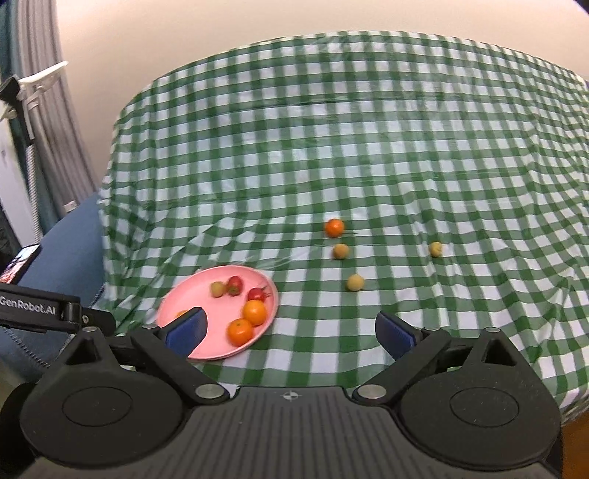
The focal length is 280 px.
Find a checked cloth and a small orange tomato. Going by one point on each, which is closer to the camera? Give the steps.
Checked cloth: at (414, 138), depth ≈ 59.6 cm
Small orange tomato: at (240, 330), depth ≈ 35.4 cm
Compare the depths: 35.4 < 59.6
Answer: small orange tomato
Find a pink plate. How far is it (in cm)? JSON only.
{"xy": [193, 292], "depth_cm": 46.2}
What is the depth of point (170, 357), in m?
0.070
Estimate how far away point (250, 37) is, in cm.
66.0
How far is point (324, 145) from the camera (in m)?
0.639
